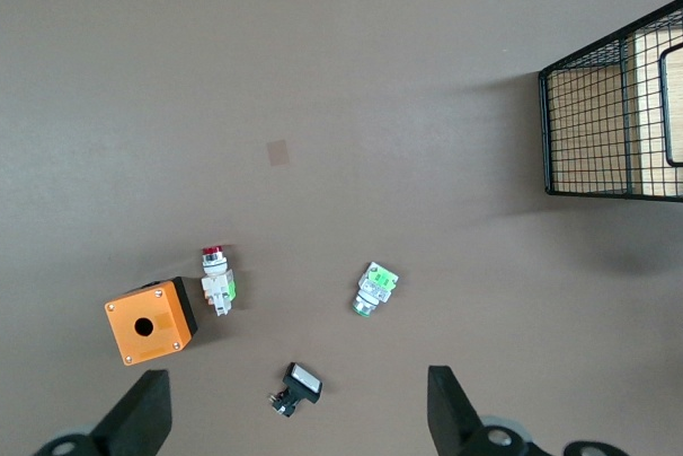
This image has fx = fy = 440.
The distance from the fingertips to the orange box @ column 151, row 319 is 15.4 in.
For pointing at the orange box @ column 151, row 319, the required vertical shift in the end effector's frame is down.
